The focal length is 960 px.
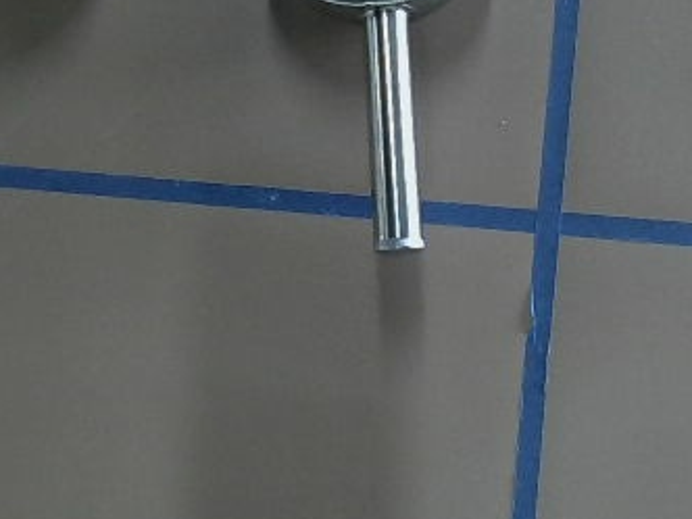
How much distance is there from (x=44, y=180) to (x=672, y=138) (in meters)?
0.273

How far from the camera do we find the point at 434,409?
0.409 m

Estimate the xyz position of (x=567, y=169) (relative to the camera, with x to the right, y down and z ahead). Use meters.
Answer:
(0.094, -0.038, 0.402)

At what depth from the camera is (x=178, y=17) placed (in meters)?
0.426

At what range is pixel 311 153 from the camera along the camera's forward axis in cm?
41.7

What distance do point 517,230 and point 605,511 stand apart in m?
0.121

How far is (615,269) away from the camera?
0.399 meters

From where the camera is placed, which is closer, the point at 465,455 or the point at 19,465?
the point at 465,455

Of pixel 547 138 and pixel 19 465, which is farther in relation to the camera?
pixel 19 465

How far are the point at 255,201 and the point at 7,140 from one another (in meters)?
0.116

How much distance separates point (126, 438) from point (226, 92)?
0.156 meters

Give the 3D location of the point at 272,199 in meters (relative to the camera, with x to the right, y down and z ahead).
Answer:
(-0.032, -0.026, 0.419)

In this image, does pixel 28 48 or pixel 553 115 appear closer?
pixel 553 115

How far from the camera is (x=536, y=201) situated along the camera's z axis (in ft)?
1.324

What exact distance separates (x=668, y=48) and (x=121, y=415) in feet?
0.924

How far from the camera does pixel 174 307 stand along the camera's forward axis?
42.5cm

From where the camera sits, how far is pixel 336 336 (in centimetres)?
41.5

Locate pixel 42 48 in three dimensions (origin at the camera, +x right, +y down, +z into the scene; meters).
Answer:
(-0.135, -0.094, 0.434)

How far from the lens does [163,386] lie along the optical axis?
1.395 feet

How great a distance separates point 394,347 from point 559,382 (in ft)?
0.231

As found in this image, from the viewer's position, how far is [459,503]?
1.336 feet
